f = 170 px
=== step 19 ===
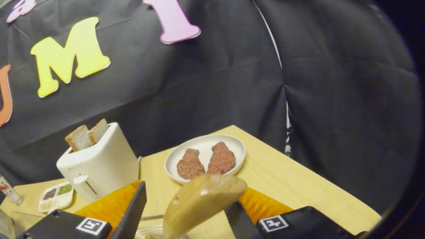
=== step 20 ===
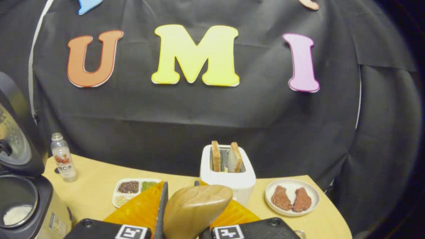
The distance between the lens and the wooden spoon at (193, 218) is 65 millimeters.
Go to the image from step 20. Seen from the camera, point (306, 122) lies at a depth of 671 millimeters.
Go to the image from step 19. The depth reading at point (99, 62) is 467 millimeters.
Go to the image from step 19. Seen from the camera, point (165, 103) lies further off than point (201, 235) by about 393 millimeters.
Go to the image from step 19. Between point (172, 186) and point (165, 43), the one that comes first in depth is point (172, 186).
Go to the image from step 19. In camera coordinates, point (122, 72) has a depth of 505 millimeters.
